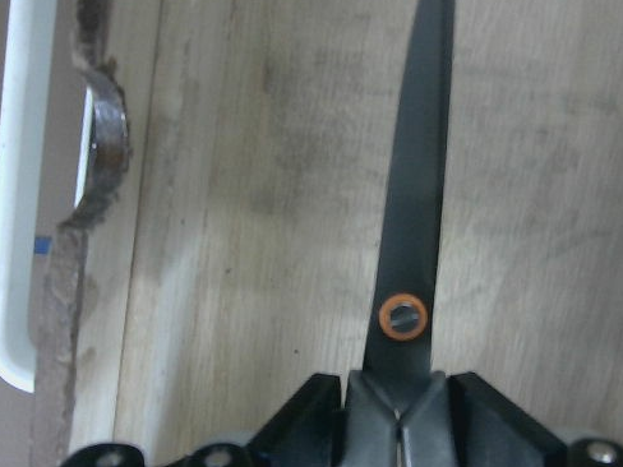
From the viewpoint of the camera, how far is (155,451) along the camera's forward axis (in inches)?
8.06

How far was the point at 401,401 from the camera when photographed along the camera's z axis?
0.440 ft

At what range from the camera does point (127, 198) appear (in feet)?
0.556

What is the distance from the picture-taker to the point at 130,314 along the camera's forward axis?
183mm

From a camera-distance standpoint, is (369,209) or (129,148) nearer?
(129,148)

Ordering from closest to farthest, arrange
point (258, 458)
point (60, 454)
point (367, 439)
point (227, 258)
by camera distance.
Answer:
1. point (258, 458)
2. point (367, 439)
3. point (60, 454)
4. point (227, 258)

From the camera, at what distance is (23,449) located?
0.356 metres

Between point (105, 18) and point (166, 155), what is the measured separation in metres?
0.042

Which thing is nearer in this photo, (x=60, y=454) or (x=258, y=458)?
(x=258, y=458)

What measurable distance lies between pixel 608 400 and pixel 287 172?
0.452 feet

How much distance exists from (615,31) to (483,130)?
0.174 feet

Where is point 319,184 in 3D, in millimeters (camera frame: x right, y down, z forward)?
(3, -17, 206)

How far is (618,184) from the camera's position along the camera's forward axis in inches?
7.58

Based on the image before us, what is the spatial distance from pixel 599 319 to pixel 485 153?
7.0 cm

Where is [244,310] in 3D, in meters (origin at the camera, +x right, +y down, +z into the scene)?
(-0.024, 0.028, 0.215)

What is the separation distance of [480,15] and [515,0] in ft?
0.040

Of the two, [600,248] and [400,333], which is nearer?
[400,333]

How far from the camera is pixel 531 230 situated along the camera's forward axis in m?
0.198

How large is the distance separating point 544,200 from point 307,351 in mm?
98

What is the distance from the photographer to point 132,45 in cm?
15.7

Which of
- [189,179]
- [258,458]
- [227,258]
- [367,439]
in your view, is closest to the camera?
[258,458]

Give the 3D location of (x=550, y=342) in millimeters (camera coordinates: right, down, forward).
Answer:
(84, 38, 202)

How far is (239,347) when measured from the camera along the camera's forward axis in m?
0.217
